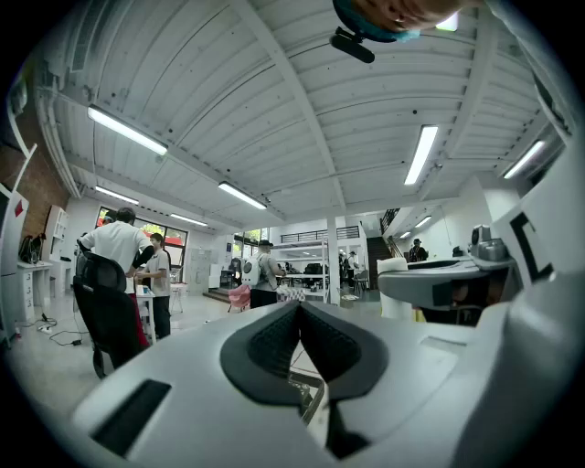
depth of pixel (199, 287)
(Unit: metres) Answer in a sentence.
Pixel (199, 287) is at a depth of 4.54 m.
Depth reading at pixel (349, 200)? (Unit: metres) Answer in a sentence.
The z-distance from the camera to pixel (349, 200) is 3.42 m.
From pixel (199, 287), how far is pixel (253, 265)? (Unit: metres) Answer in a sentence.
distance from pixel (199, 287) to pixel (253, 265) is roughly 4.35 m
From the camera, how far is pixel (253, 265)? (Unit: metres) Answer in a sentence.
The camera sees pixel (253, 265) at a depth of 1.96 m.
How far into the scene is pixel (299, 191), counting from the camera? (Unit: metres) Answer in a sentence.
The camera depth at pixel (299, 191) is 3.02 m.
